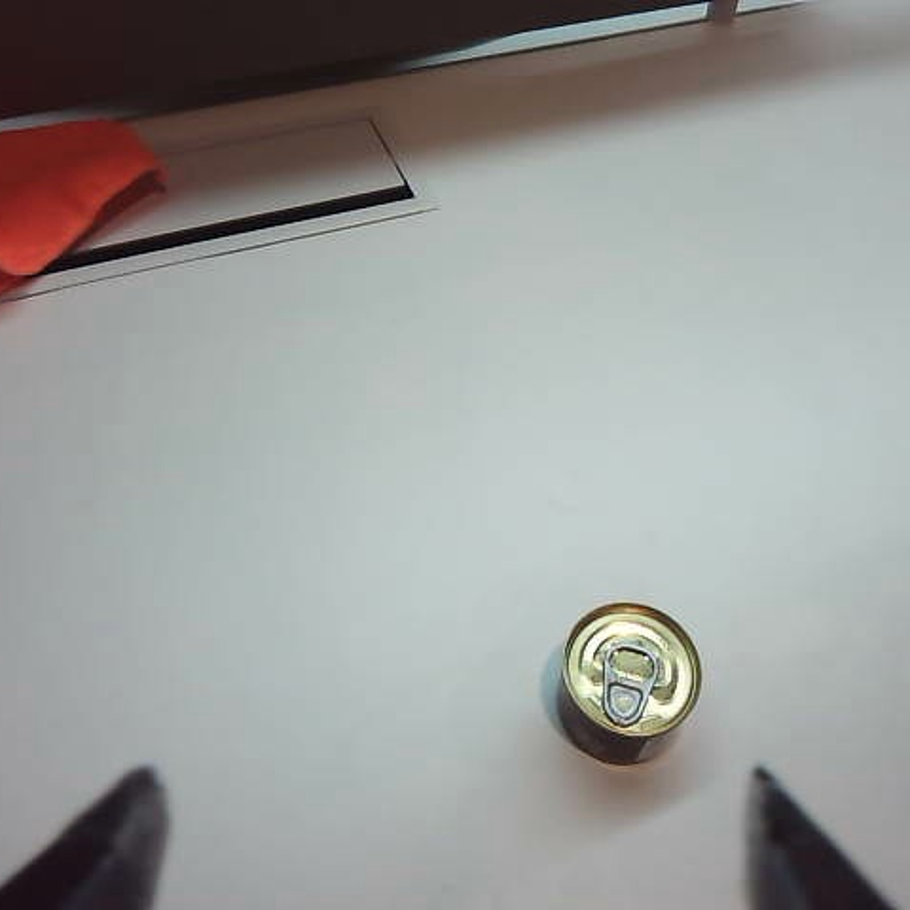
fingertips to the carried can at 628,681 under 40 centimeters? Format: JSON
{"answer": true}

